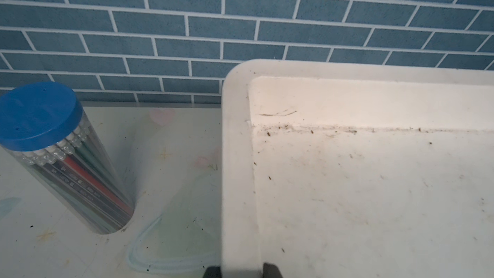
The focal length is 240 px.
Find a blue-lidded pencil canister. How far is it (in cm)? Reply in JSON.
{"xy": [37, 122], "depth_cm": 19.7}
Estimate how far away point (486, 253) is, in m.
0.119
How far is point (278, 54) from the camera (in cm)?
44.7
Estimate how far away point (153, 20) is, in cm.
39.0
